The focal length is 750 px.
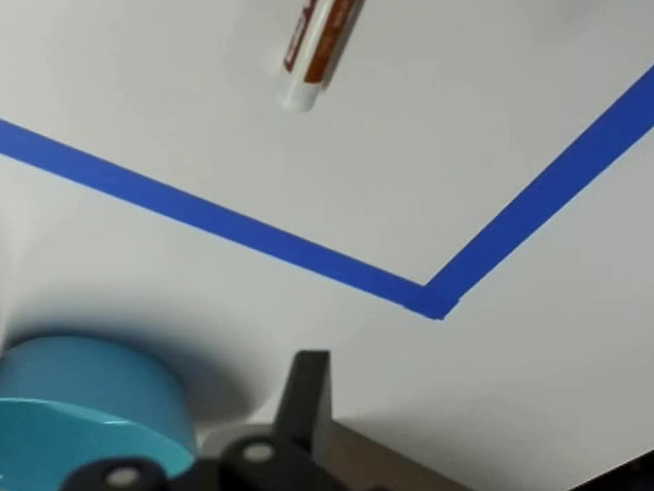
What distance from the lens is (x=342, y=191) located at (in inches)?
15.11

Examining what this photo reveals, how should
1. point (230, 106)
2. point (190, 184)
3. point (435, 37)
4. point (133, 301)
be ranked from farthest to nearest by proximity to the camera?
point (133, 301)
point (190, 184)
point (230, 106)
point (435, 37)

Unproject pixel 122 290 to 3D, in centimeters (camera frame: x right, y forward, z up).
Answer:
(-12.4, 47.0, -2.8)

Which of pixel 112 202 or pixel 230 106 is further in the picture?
pixel 112 202

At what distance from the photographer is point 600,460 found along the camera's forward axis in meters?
0.59

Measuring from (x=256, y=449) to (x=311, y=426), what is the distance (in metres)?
0.01

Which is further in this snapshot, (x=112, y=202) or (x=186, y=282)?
(x=186, y=282)

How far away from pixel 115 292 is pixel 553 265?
0.26 m

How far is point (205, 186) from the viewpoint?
0.39m

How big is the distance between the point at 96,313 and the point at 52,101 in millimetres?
177

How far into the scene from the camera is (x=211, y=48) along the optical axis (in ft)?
1.06

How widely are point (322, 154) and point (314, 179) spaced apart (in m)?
0.02

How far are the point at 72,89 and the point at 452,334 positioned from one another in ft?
0.86

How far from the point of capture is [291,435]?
124 mm

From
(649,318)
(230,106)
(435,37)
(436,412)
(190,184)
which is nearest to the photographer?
(435,37)

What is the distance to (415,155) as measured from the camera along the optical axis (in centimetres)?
36.0

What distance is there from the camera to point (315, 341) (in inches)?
19.53

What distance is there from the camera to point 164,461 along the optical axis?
57.4cm

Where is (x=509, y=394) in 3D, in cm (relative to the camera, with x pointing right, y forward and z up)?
(13.1, 52.8, -10.7)

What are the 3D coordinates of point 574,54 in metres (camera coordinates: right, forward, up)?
(0.101, 0.307, 0.078)

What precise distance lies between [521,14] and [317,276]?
19.9 centimetres

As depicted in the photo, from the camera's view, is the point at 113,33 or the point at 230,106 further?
the point at 230,106

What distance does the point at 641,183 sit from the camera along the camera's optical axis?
1.179 ft
